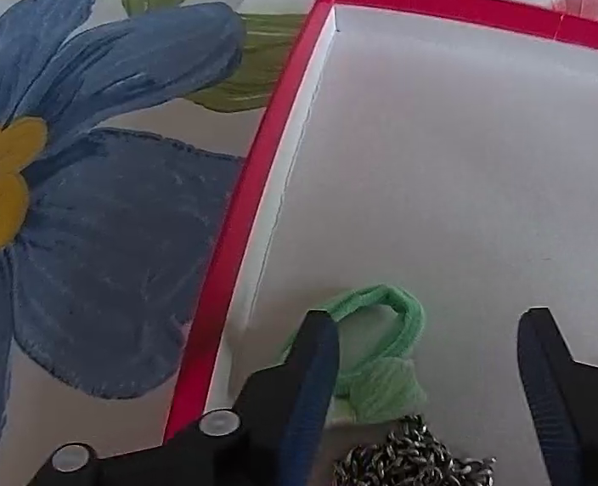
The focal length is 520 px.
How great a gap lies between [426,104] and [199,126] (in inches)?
3.60

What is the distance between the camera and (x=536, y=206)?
170mm

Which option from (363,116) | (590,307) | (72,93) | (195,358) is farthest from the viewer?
(72,93)

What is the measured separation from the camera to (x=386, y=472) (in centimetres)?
13.1

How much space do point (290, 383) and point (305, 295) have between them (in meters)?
0.06

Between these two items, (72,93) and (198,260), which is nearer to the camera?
(198,260)

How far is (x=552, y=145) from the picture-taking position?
0.592ft

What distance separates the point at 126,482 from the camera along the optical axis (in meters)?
0.08

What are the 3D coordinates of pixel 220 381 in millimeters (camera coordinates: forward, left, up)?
(143, 23, -38)

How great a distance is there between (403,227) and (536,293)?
49mm

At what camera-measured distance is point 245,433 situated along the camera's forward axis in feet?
0.27

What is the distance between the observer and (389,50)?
0.674 feet

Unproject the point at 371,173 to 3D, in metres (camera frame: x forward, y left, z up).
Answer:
(0.180, -0.025, 0.024)

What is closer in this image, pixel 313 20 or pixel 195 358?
pixel 195 358

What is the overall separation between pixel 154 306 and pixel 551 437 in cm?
12.6

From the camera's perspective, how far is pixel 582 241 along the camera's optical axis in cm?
16.2

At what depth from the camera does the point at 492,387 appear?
0.14 metres
